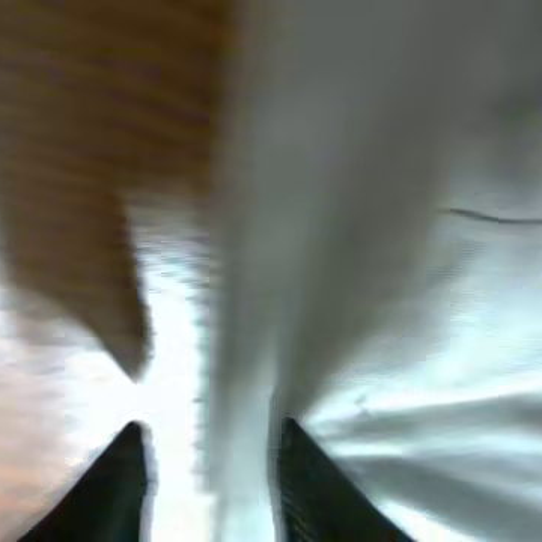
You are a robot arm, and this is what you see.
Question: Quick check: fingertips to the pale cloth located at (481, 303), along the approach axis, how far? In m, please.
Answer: 0.024 meters

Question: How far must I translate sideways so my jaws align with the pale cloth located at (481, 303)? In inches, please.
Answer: 2.4 inches right

